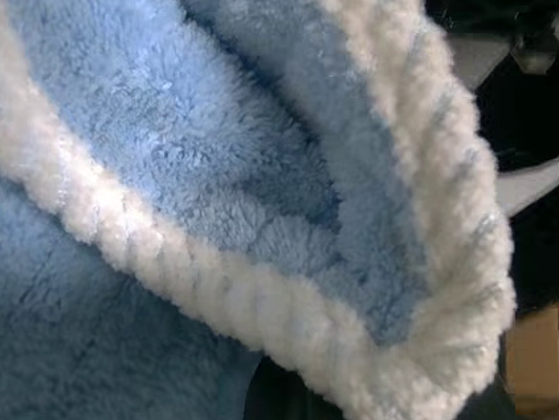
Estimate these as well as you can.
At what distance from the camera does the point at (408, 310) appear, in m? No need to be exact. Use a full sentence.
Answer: The camera sees the point at (408, 310) at a depth of 0.06 meters.
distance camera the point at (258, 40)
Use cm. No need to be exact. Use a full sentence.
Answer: Seen from the camera, the point at (258, 40) lies at a depth of 8 centimeters.
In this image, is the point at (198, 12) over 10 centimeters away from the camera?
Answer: no
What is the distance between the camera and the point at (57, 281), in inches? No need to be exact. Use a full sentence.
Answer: In this image, the depth of the point at (57, 281) is roughly 3 inches.
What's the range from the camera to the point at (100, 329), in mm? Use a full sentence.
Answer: The point at (100, 329) is at a depth of 79 millimeters.
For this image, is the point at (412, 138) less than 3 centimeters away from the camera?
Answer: no
